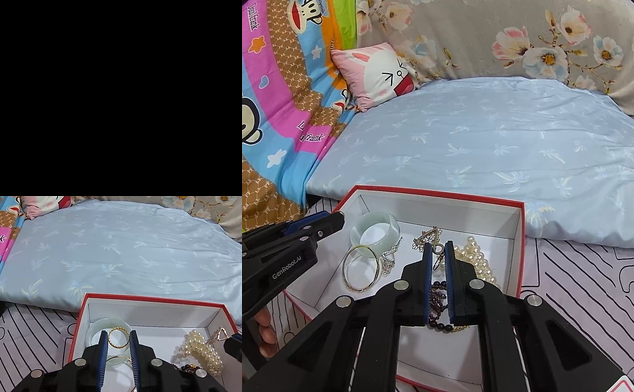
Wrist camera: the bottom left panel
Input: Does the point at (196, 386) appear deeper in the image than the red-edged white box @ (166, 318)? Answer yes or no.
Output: no
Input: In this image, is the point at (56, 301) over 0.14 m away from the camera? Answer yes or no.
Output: yes
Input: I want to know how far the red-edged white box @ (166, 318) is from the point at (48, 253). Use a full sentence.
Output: distance from the red-edged white box @ (166, 318) to the point at (48, 253) is roughly 28.7 cm
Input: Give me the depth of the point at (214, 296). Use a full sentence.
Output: The point at (214, 296) appears at a camera distance of 26.3 cm.
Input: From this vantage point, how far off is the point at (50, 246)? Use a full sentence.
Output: From the viewpoint of this photo, the point at (50, 246) is 32.5 cm away.
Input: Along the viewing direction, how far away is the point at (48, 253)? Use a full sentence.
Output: Looking through the camera, the point at (48, 253) is about 30.2 cm away.
